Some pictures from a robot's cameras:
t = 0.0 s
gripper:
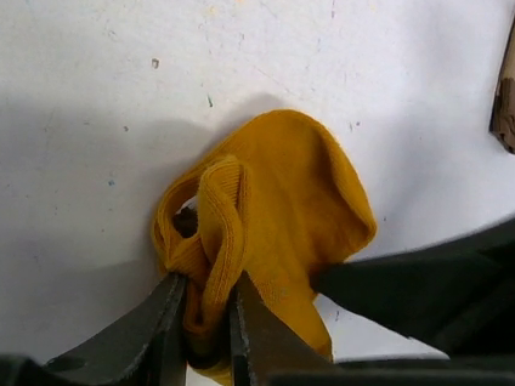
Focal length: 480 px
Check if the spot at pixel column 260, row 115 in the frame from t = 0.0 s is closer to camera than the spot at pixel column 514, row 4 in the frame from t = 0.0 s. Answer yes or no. Yes
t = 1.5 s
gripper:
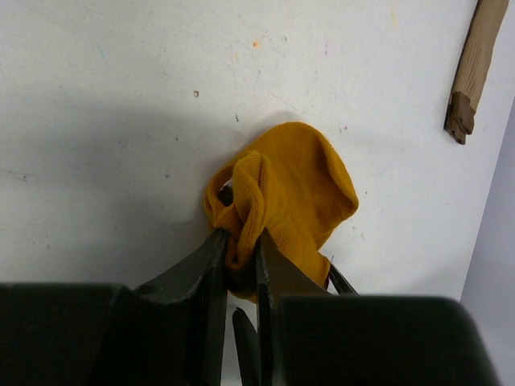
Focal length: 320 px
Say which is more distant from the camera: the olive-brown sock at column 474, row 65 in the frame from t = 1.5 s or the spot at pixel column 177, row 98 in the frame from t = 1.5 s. The olive-brown sock at column 474, row 65 in the frame from t = 1.5 s sits farther back.
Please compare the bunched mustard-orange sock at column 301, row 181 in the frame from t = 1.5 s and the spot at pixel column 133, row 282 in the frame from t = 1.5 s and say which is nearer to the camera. That would be the spot at pixel column 133, row 282 in the frame from t = 1.5 s.
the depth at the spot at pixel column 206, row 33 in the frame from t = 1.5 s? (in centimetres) Estimated at 14.2 centimeters.
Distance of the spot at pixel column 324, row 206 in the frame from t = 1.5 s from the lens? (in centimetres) Looks like 18.9 centimeters.
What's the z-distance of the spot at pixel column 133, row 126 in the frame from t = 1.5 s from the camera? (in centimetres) The camera is 13.0 centimeters from the spot at pixel column 133, row 126 in the frame from t = 1.5 s.
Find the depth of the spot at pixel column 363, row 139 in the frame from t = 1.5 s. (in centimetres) About 24.6 centimeters.
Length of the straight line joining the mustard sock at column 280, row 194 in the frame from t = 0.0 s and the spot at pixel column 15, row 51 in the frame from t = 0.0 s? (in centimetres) Straight line: 9.9 centimeters.
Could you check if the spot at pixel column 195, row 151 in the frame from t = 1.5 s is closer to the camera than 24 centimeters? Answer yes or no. Yes
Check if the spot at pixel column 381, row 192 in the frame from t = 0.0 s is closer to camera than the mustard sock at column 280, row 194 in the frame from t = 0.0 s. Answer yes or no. No
